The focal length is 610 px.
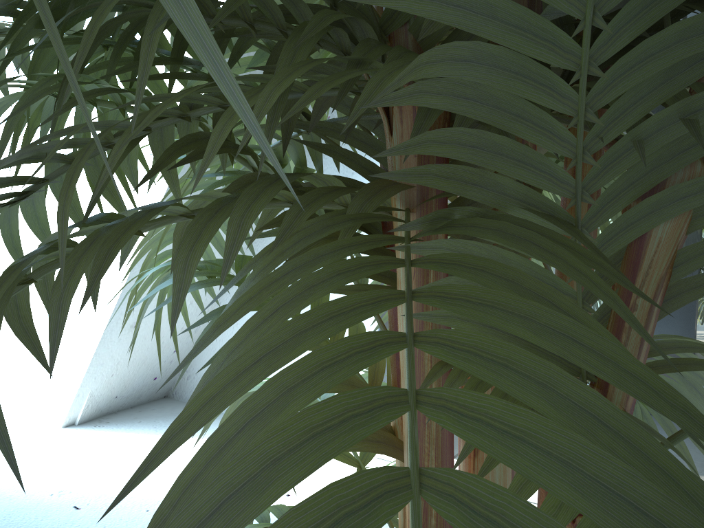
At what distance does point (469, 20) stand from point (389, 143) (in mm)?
112

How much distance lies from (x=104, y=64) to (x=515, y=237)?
268mm

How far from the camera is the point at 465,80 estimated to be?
0.22 meters

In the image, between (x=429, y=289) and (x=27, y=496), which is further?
(x=27, y=496)

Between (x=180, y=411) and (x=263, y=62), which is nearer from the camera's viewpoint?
(x=263, y=62)

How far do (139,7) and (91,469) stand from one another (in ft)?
5.50

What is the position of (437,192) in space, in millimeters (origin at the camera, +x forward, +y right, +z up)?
(305, 43, 36)

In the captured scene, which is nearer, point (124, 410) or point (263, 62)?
point (263, 62)

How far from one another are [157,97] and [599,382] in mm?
235

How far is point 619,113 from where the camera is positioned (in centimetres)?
22

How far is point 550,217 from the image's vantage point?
0.25 metres

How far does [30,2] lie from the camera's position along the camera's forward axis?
1.13ft

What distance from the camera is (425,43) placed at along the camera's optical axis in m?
0.29

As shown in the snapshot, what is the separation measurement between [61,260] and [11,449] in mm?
82

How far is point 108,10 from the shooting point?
24 cm

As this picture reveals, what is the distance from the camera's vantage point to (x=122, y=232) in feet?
0.85

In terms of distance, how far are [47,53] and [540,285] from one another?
0.35 meters

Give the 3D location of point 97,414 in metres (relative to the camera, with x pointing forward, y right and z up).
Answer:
(2.20, -0.92, -0.54)

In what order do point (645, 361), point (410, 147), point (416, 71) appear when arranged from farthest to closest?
point (645, 361) > point (410, 147) > point (416, 71)

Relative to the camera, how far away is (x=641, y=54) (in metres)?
0.20

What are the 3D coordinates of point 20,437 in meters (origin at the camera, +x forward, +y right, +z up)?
(2.01, -1.09, -0.57)

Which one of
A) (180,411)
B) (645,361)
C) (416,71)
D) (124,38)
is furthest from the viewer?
(180,411)

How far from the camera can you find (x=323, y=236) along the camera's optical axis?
248 mm
